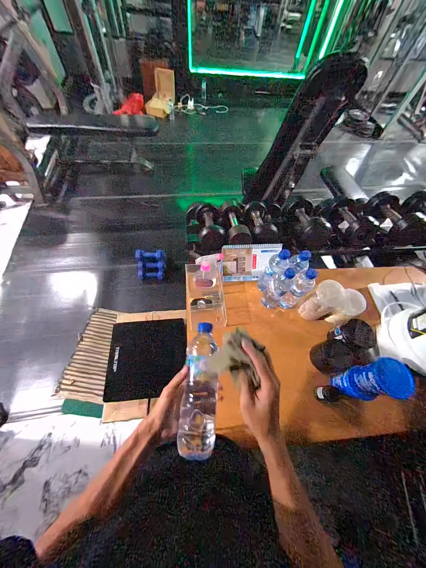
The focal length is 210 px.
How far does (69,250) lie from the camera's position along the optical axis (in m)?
2.04

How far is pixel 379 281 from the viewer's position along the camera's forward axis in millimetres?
1000

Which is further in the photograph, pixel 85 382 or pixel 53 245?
pixel 53 245

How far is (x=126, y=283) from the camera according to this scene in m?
1.92

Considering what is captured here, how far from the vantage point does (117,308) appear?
6.290 ft

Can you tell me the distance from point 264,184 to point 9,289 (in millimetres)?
2234

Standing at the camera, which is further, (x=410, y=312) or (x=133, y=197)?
(x=133, y=197)

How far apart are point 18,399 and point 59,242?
145.4 cm

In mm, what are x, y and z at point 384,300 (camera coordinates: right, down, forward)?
(698, 68, 847)

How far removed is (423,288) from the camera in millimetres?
977

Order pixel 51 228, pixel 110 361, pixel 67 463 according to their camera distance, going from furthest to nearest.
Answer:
pixel 51 228 > pixel 67 463 > pixel 110 361

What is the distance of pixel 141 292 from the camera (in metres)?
1.91

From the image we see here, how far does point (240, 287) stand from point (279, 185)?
0.86 m

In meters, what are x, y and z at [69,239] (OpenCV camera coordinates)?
(-1.425, -0.444, 2.065)

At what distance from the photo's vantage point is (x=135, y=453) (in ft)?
1.14

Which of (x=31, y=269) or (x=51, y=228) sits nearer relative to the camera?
(x=31, y=269)

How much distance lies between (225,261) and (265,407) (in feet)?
1.97

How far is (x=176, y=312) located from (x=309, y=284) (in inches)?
19.84

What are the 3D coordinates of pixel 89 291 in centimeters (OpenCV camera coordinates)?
(-122.0, 7.6, 204.9)

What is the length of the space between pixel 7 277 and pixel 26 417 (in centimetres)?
119.5

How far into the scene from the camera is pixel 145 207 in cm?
202.5

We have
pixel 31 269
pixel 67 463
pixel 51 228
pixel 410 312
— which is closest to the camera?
pixel 410 312

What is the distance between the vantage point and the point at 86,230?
6.701ft
